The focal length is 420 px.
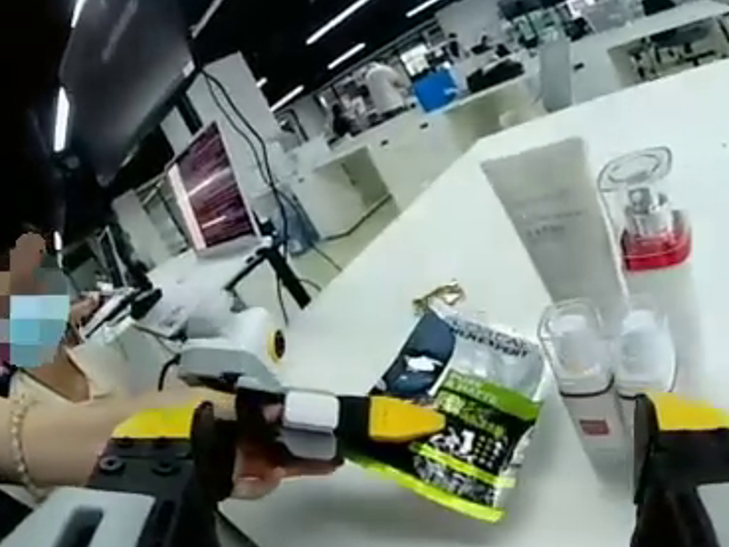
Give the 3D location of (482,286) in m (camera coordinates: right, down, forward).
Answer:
(0.141, 0.017, 0.491)

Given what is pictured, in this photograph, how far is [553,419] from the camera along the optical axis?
0.272 metres

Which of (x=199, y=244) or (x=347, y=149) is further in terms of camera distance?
(x=347, y=149)

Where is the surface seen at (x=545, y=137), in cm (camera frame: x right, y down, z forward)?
(42.0, -31.2, 87.4)

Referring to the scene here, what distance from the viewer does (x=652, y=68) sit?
2.697 metres

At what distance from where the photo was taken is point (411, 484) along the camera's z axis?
23.6 centimetres

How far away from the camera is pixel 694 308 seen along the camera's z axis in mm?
168

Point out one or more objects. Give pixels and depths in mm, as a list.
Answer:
- white tube (557,218): 204 mm
- red-collared pump bottle (650,238): 167 mm
- green packet (478,440): 240 mm

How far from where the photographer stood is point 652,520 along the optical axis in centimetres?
6.1

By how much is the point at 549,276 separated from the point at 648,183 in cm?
8.6

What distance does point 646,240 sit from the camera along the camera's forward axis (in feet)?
0.553

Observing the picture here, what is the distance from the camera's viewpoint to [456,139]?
107.25 inches

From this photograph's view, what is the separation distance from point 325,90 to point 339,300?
520.3 centimetres

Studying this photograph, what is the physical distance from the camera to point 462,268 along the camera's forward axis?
22.22 inches

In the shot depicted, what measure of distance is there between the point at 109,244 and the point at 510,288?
146.3 cm

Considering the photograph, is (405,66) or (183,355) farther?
(405,66)

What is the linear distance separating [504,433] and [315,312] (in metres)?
0.502

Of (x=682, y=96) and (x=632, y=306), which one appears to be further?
(x=682, y=96)
